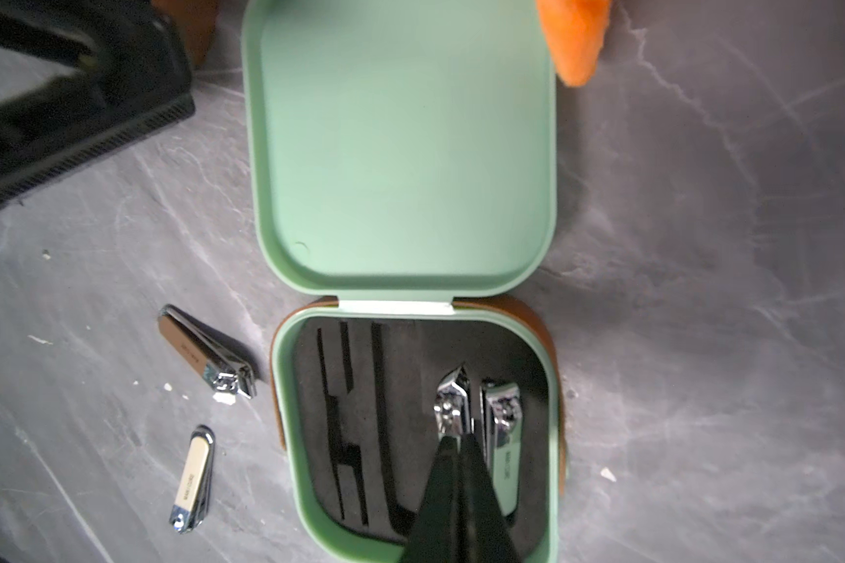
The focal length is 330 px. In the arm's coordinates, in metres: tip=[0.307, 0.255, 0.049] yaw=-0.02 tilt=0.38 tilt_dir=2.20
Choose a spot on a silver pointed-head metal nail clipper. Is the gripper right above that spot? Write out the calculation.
Silver pointed-head metal nail clipper: pixel (452, 406)
Going straight down, the gripper lands at: (460, 406)
Offset right in the picture ≈ -0.003 m
Offset up in the picture ≈ -0.001 m
Picture right, in the arm's axes = (cos(yaw), sin(yaw)) = (cos(-0.02), sin(-0.02)) = (1.000, -0.020)
Picture up, in the arm's axes = (-sin(yaw), cos(yaw)) = (0.020, 1.000)
Move = offset right × picture right + offset up × picture up = -0.003 × (1.000, -0.020) + (-0.001) × (0.020, 1.000) = (-0.003, -0.001) m
Target = tip + move = (0.307, 0.255) + (-0.003, -0.001) = (0.304, 0.254) m
Length of the move = √((-0.003)² + (-0.001)²) = 0.003 m
Lined up (within 0.02 m)? 0.003 < 0.02, so yes
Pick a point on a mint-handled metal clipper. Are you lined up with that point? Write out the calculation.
Mint-handled metal clipper: pixel (505, 437)
Going straight down, the gripper lands at: (460, 406)
Offset right in the picture ≈ 0.016 m
Offset up in the picture ≈ -0.010 m
Picture right, in the arm's axes = (cos(yaw), sin(yaw)) = (cos(-0.02), sin(-0.02)) = (1.000, -0.020)
Picture up, in the arm's axes = (-sin(yaw), cos(yaw)) = (0.020, 1.000)
Move = offset right × picture right + offset up × picture up = 0.016 × (1.000, -0.020) + (-0.010) × (0.020, 1.000) = (0.016, -0.010) m
Target = tip + move = (0.307, 0.255) + (0.016, -0.010) = (0.323, 0.245) m
Length of the move = √(0.016² + (-0.010)²) = 0.019 m
Lined up (within 0.02 m)? 0.019 < 0.02, so yes
